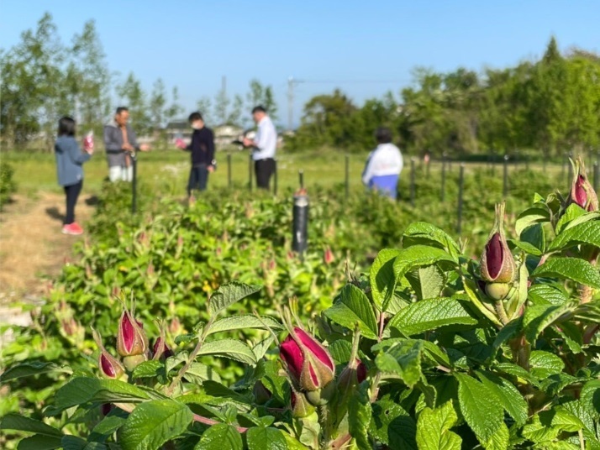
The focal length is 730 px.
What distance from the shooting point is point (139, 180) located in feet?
39.0

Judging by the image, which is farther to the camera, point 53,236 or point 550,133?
point 550,133

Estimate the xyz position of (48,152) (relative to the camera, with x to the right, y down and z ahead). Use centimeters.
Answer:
(-845, -244, 2459)

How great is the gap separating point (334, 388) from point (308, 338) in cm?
6

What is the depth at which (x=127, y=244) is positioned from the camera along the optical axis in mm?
3469

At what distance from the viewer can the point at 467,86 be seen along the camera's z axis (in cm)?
2989

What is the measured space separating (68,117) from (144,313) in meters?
6.31

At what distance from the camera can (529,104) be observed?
68.9 ft

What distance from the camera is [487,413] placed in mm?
728

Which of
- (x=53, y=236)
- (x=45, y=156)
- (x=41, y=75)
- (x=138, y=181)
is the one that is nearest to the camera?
(x=53, y=236)

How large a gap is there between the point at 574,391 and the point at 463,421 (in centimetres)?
18

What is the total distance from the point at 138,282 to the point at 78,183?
238 inches

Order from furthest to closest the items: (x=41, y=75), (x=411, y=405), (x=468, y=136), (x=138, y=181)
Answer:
(x=468, y=136) → (x=41, y=75) → (x=138, y=181) → (x=411, y=405)

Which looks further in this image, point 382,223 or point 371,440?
point 382,223

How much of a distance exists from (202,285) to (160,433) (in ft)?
8.94

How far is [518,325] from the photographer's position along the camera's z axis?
731mm

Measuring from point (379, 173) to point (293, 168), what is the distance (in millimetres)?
14879

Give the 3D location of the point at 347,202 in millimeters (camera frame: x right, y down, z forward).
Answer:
(565, -265, 8727)

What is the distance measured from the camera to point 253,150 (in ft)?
32.1

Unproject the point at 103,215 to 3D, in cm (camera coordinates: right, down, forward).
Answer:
(-210, -10, 786)

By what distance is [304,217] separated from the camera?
159 inches

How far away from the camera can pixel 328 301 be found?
2.98 meters
